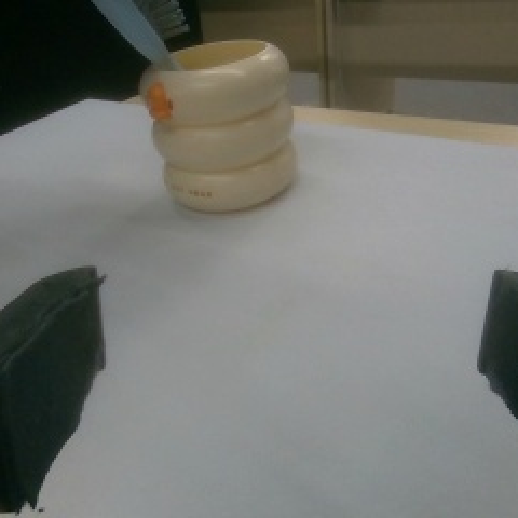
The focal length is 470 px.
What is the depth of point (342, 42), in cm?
171.0
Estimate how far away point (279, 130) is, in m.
0.322
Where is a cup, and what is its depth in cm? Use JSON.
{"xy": [219, 102], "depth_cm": 28.9}
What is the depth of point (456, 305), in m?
0.237
